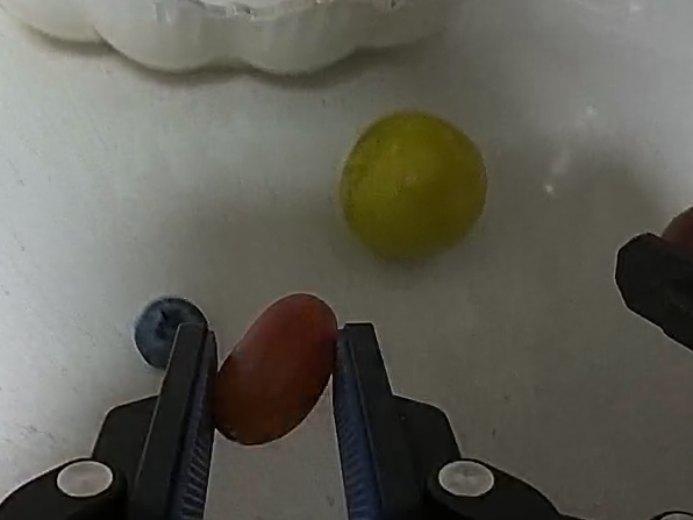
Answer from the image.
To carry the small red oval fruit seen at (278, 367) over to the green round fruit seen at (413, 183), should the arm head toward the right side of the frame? Yes
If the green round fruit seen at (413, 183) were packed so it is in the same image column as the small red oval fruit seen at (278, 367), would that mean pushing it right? No
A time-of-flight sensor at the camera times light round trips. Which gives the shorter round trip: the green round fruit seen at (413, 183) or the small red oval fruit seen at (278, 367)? The small red oval fruit
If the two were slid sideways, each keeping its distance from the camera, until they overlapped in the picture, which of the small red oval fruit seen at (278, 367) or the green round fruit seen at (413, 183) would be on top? The small red oval fruit
